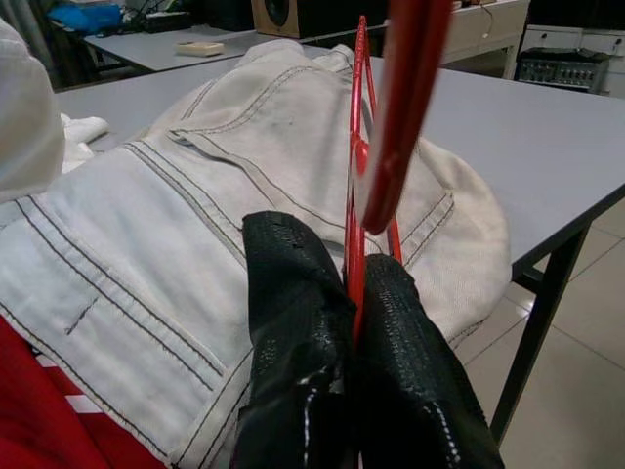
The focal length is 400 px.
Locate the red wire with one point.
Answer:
(354, 244)

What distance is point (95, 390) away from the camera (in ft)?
0.455

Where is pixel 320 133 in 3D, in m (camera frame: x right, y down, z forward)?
(0.005, -0.056, 0.226)

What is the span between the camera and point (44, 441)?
0.434 ft

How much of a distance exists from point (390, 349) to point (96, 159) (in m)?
0.190

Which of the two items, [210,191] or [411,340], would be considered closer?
[411,340]

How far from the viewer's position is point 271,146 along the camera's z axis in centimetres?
22.7

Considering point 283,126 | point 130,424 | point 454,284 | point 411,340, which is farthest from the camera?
point 283,126

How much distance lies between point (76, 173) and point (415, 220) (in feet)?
0.540

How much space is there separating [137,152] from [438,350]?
7.31 inches

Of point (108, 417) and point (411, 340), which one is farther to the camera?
point (108, 417)

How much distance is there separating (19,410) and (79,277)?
0.048 m

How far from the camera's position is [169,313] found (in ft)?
0.472

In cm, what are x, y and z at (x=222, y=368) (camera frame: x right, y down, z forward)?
(-2.9, 4.5, 13.0)

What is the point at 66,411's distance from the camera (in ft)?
0.446

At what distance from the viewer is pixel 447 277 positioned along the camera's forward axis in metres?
0.178

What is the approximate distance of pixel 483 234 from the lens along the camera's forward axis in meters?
0.201

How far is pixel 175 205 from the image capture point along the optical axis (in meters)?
0.171
